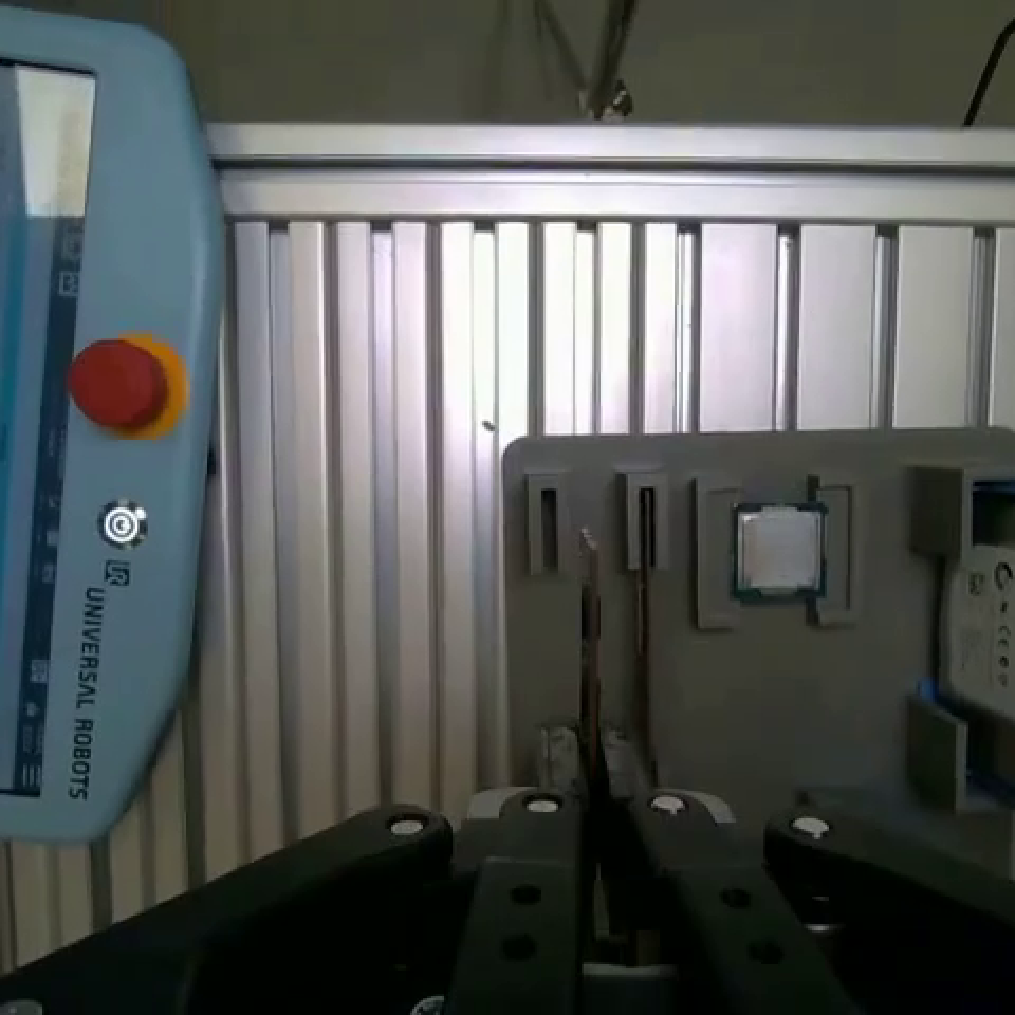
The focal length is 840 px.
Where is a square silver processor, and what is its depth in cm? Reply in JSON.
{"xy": [781, 538], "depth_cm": 31.9}
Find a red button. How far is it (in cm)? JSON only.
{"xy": [117, 381], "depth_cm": 27.4}
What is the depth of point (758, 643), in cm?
33.3
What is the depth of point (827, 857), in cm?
10.1
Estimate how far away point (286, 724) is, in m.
0.34
